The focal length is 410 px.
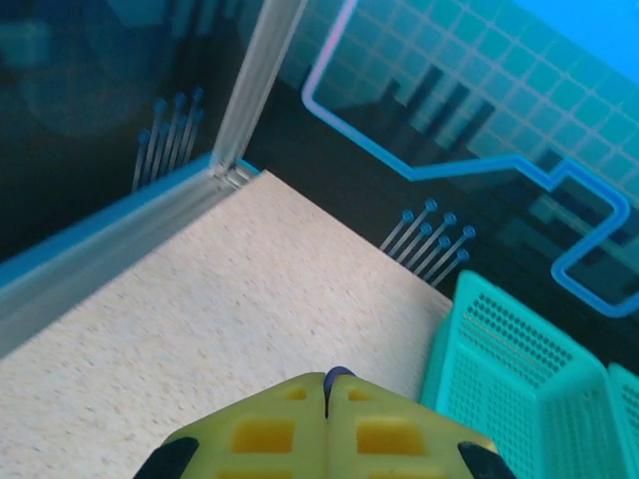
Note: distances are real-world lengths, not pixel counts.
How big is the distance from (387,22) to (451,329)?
0.410m

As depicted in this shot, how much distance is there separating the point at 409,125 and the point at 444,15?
0.483 ft

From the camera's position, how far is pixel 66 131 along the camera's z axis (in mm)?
397

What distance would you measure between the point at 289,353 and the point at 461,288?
25.3cm

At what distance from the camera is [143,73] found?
1.459 ft

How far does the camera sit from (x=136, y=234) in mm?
538

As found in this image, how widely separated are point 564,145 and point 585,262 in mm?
182

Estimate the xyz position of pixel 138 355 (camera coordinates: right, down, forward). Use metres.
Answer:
(-0.184, 0.118, 0.415)

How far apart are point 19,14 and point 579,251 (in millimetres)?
694

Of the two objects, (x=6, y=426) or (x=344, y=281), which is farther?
(x=344, y=281)

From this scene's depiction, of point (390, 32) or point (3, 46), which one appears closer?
point (3, 46)

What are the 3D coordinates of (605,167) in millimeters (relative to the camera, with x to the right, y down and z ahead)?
(376, -94, 535)

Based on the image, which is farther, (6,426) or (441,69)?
(441,69)

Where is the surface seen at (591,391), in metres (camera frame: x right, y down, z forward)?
(0.386, 0.215, 0.573)

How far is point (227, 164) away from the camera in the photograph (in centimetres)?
72.7

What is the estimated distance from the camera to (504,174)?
588 mm

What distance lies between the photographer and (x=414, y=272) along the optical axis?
2.376ft

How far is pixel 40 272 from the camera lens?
44.8 centimetres

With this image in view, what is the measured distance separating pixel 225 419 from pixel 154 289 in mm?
442

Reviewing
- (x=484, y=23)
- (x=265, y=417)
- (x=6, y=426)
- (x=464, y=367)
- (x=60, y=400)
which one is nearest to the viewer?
(x=265, y=417)

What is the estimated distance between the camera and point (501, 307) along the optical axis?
0.606 meters

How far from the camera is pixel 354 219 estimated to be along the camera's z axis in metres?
0.720

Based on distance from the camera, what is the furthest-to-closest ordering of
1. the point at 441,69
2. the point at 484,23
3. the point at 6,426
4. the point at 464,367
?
1. the point at 464,367
2. the point at 441,69
3. the point at 484,23
4. the point at 6,426
